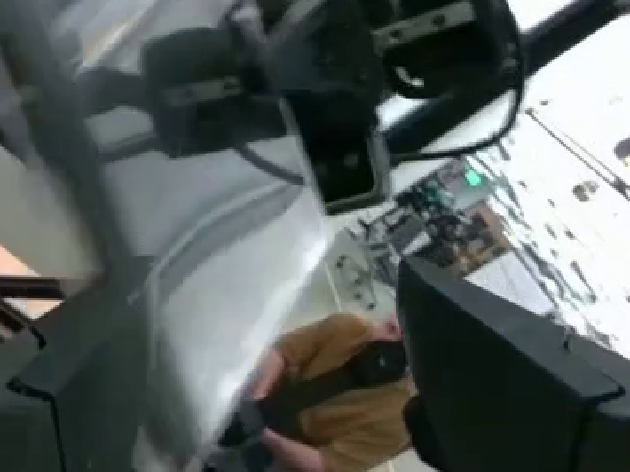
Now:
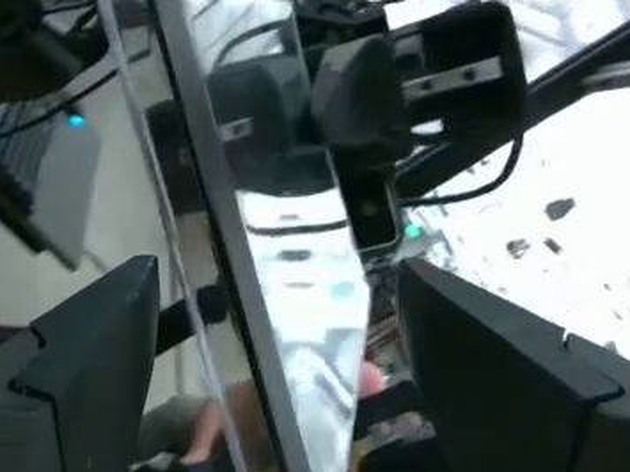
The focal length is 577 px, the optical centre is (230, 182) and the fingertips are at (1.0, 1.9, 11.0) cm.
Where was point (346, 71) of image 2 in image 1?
[303, 24]
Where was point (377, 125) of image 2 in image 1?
[349, 75]
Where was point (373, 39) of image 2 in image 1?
out of view
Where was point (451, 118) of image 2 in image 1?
[431, 64]
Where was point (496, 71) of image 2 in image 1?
[468, 15]
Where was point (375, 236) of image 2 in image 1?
[351, 188]
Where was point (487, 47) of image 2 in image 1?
out of view
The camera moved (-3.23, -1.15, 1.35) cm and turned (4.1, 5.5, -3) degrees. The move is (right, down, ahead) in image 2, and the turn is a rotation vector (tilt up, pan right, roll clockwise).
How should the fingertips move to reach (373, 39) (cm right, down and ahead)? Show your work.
Same point in image 1: out of view, so can't triangulate
Estimated depth ≈ 26.0 cm
Right of the camera = (x - centre x) × depth / focal length = (373 - 230) × 26.0 / 577 = 6.4 cm
Down from the camera = (y - centre y) × depth / focal length = (39 - 182) × 26.0 / 577 = -6.4 cm
From the fingertips = (right, down, depth) - fingertips = (6.4, -6.4, 26.0) - (1.0, 1.9, 11.0) = (5.4, -8.3, 15.0) cm
Would the fingertips close on that exact spot? no
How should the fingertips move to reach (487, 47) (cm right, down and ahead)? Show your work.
Same point in image 1: out of view, so can't triangulate
Estimated depth ≈ 26.6 cm
Right of the camera = (x - centre x) × depth / focal length = (487 - 230) × 26.6 / 577 = 11.8 cm
Down from the camera = (y - centre y) × depth / focal length = (47 - 182) × 26.6 / 577 = -6.2 cm
From the fingertips = (right, down, depth) - fingertips = (11.8, -6.2, 26.6) - (1.0, 1.9, 11.0) = (10.8, -8.1, 15.6) cm
Would the fingertips close on that exact spot? no
